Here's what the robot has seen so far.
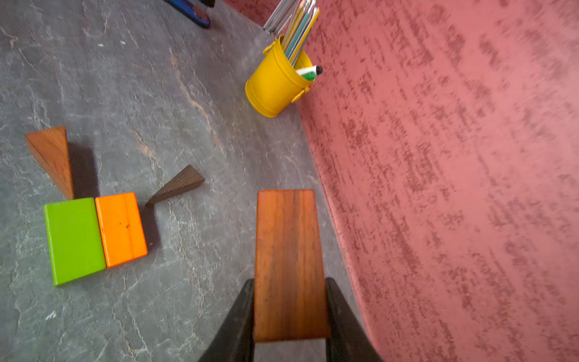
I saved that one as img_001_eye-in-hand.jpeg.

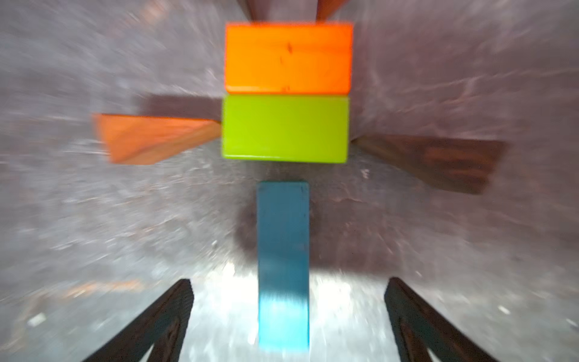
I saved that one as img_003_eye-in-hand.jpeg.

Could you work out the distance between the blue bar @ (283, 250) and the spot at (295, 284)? 1.9 cm.
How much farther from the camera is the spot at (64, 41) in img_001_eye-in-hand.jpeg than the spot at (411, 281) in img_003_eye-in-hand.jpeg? 11.0 cm.
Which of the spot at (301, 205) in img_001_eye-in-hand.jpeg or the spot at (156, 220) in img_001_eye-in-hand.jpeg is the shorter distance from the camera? The spot at (301, 205) in img_001_eye-in-hand.jpeg.
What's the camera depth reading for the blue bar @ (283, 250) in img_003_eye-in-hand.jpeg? 11.5 cm.
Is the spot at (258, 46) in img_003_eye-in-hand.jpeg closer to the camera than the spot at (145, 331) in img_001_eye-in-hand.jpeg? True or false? True.
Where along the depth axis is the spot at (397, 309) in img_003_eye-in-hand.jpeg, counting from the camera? 8.7 cm.
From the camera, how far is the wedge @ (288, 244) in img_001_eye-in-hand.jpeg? 9.2 cm.
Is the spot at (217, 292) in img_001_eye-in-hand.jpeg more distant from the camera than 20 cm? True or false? True.
